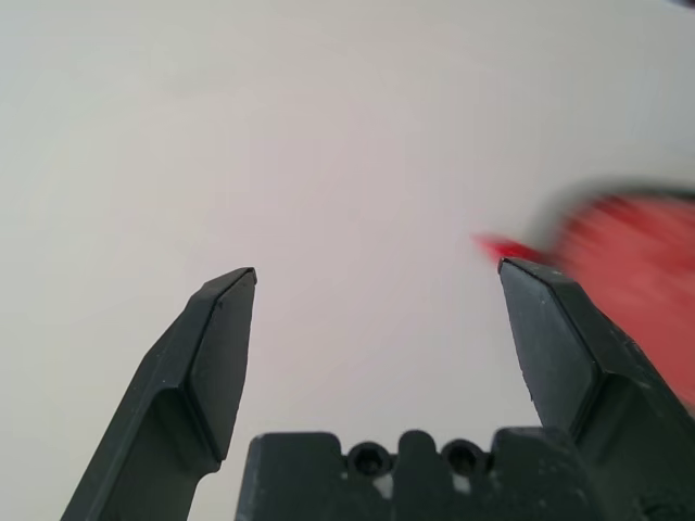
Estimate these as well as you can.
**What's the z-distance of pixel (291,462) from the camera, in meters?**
0.060 m.

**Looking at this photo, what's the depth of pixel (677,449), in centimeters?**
6.2 cm.

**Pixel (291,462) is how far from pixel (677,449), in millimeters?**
56 mm.

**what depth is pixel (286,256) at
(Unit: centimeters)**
25.0 cm.

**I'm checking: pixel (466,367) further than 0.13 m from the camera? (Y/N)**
Y.

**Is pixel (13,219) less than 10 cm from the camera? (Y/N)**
N.

